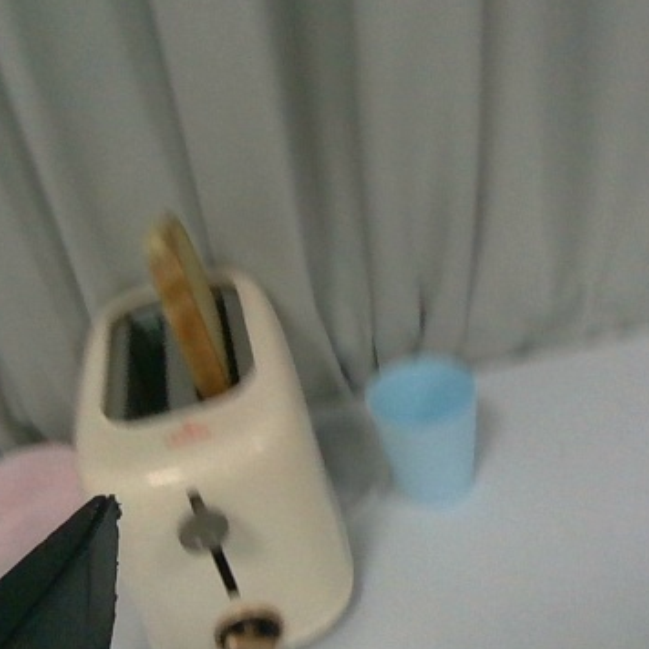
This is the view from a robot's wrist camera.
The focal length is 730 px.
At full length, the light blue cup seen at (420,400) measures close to 10.2cm.
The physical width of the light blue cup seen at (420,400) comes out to 6.4cm.
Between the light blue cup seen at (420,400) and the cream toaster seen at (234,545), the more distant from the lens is the light blue cup.
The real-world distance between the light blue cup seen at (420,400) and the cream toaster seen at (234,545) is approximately 20.1cm.
